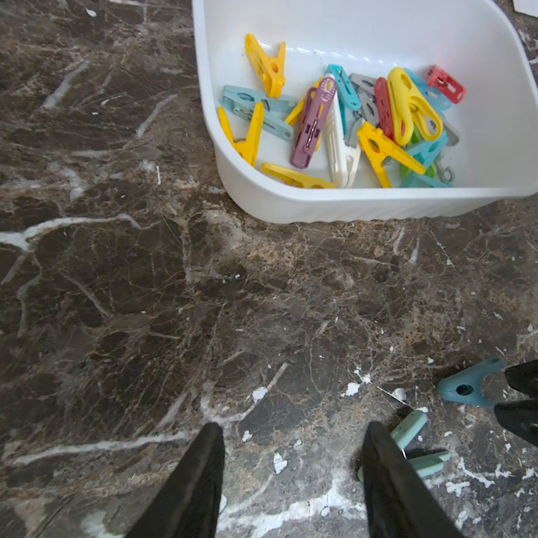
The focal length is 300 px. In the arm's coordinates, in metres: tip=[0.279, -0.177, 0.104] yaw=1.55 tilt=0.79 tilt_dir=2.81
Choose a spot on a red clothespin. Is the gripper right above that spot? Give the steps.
Red clothespin: pixel (438, 79)
Spot straight below the gripper: (245, 403)
Gap right in the picture ~ 0.152 m
Gap up in the picture ~ 0.242 m
Picture right, in the arm's axes = (cos(yaw), sin(yaw)) = (cos(1.55), sin(1.55)) = (0.021, 1.000)
Picture up, in the arm's axes = (-sin(yaw), cos(yaw)) = (-1.000, 0.021)
Move = gap right * picture right + gap up * picture up = 0.152 * (0.021, 1.000) + 0.242 * (-1.000, 0.021) = (-0.239, 0.157) m
Target = tip + move = (0.279, -0.177) + (-0.239, 0.157) = (0.040, -0.020) m
Length of the move = sqrt((-0.239)**2 + 0.157**2) = 0.286 m
Lined up (within 0.02 m)? 0.286 >= 0.02, so no
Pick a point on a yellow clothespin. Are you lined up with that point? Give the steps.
Yellow clothespin: pixel (378, 147)
Spot straight below the gripper: (245, 403)
Gap right in the picture ~ 0.088 m
Gap up in the picture ~ 0.166 m
Picture right, in the arm's axes = (cos(yaw), sin(yaw)) = (cos(1.55), sin(1.55)) = (0.021, 1.000)
Picture up, in the arm's axes = (-sin(yaw), cos(yaw)) = (-1.000, 0.021)
Move = gap right * picture right + gap up * picture up = 0.088 * (0.021, 1.000) + 0.166 * (-1.000, 0.021) = (-0.164, 0.091) m
Target = tip + move = (0.279, -0.177) + (-0.164, 0.091) = (0.115, -0.086) m
Length of the move = sqrt((-0.164)**2 + 0.091**2) = 0.188 m
Lined up (within 0.02 m)? 0.188 >= 0.02, so no
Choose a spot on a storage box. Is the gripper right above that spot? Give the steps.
Storage box: pixel (372, 36)
Spot straight below the gripper: (245, 403)
Gap right in the picture ~ 0.090 m
Gap up in the picture ~ 0.264 m
Picture right, in the arm's axes = (cos(yaw), sin(yaw)) = (cos(1.55), sin(1.55)) = (0.021, 1.000)
Picture up, in the arm's axes = (-sin(yaw), cos(yaw)) = (-1.000, 0.021)
Move = gap right * picture right + gap up * picture up = 0.090 * (0.021, 1.000) + 0.264 * (-1.000, 0.021) = (-0.262, 0.096) m
Target = tip + move = (0.279, -0.177) + (-0.262, 0.096) = (0.017, -0.081) m
Length of the move = sqrt((-0.262)**2 + 0.096**2) = 0.279 m
Lined up (within 0.02 m)? 0.279 >= 0.02, so no
